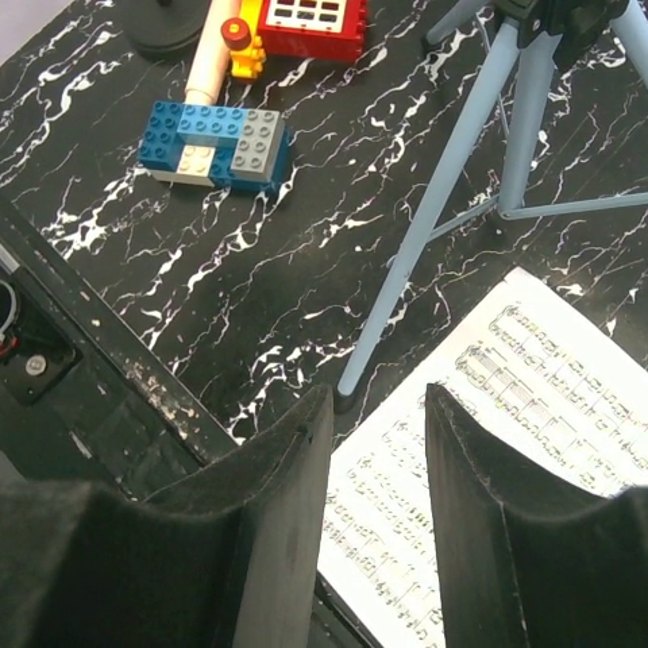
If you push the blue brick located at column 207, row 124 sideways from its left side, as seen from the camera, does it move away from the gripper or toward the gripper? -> toward the gripper
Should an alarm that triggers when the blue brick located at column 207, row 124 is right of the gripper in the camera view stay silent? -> yes
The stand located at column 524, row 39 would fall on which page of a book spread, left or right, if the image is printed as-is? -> right
